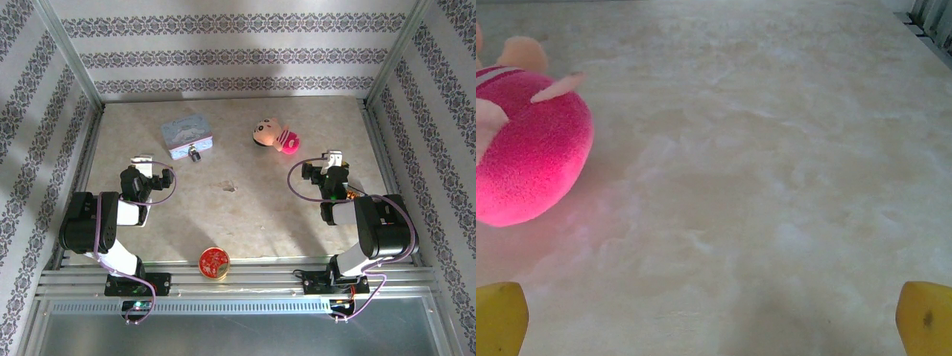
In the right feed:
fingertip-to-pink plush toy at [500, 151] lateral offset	left: 0.093 m
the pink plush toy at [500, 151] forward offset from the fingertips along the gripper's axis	0.083 m
